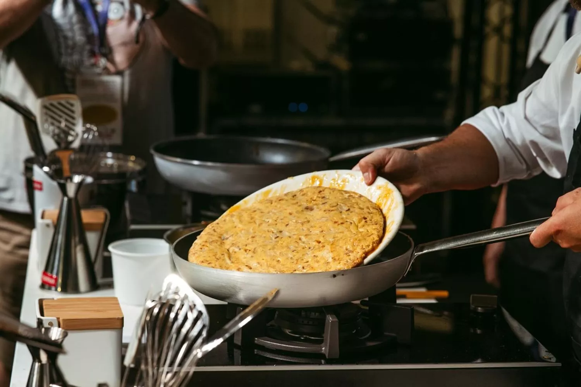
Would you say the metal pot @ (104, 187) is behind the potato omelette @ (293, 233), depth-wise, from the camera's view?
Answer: Yes
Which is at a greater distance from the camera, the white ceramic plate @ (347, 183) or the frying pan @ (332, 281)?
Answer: The white ceramic plate
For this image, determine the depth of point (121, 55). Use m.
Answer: ~2.291 m
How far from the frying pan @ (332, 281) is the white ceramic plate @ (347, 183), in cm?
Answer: ~28.4 cm
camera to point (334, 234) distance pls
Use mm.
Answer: ~1394 mm
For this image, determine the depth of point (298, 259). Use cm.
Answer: ~135.8 cm
